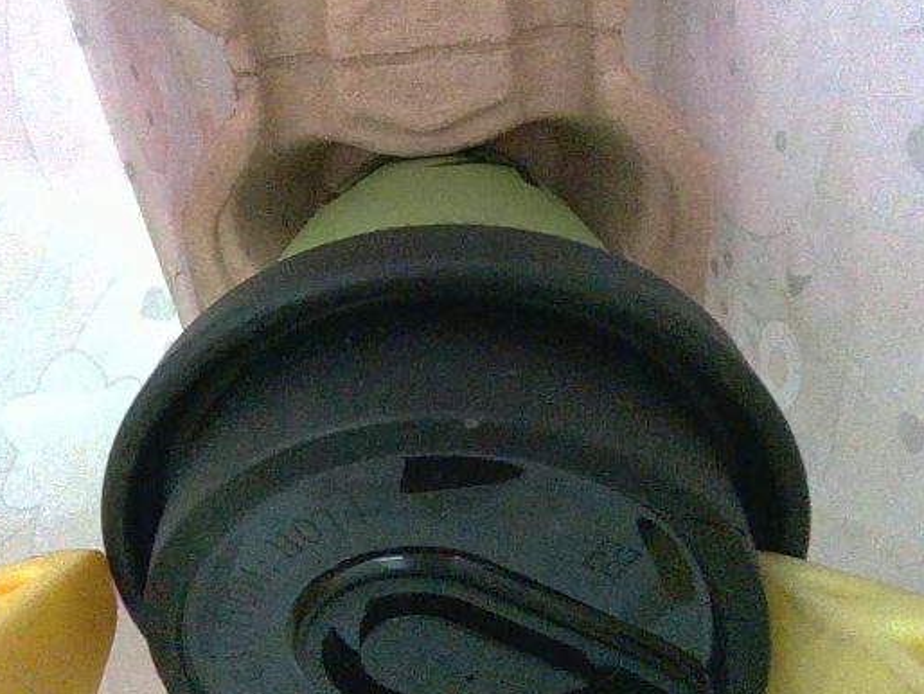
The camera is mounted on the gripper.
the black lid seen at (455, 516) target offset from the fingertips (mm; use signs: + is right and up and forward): (+4, +20, -9)
